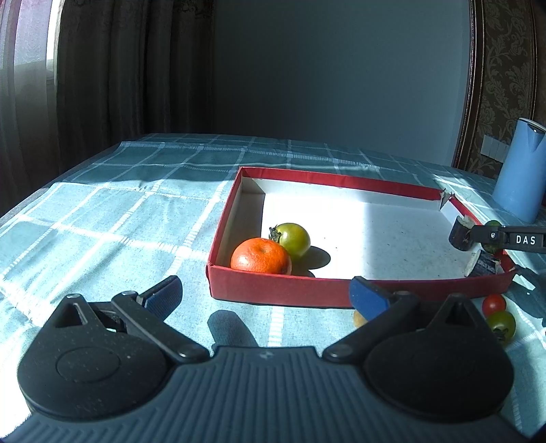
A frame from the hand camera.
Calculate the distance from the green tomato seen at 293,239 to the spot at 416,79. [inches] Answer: 43.5 in
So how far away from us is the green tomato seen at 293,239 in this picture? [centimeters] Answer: 20.5 cm
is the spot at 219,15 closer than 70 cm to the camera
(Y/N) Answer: N
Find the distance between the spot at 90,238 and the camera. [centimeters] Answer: 21.9 cm
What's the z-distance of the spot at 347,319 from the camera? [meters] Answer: 0.169 m
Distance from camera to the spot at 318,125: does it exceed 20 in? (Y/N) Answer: Y
